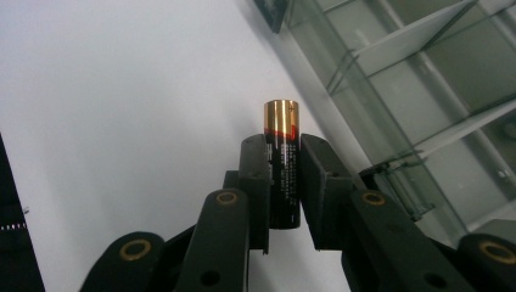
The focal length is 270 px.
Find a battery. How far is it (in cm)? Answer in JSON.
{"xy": [281, 110], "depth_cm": 10.2}
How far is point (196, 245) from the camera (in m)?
0.055
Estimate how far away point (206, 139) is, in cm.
14.8
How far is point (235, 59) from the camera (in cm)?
15.8
